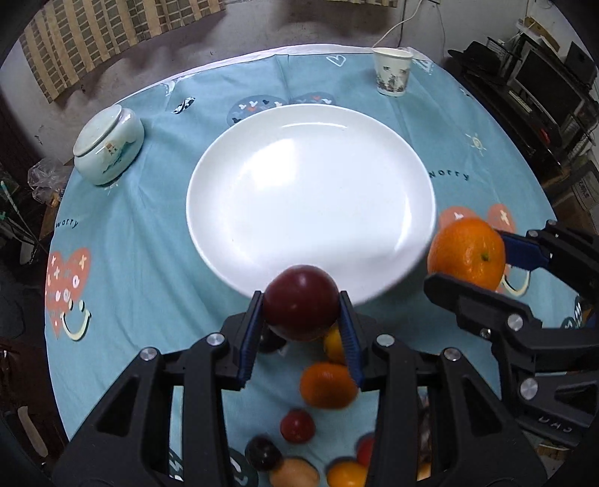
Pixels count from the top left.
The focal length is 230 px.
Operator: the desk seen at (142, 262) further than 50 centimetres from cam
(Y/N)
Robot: N.
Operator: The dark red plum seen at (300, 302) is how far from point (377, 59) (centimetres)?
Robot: My estimate is 39.0 centimetres.
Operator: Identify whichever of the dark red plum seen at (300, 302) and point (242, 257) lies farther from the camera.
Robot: The more distant is point (242, 257).
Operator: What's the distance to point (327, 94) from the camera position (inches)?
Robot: Depth: 12.6 inches.
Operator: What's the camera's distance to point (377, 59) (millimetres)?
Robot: Point (377, 59) sits about 278 millimetres away.
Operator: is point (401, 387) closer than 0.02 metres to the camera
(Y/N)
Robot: N.
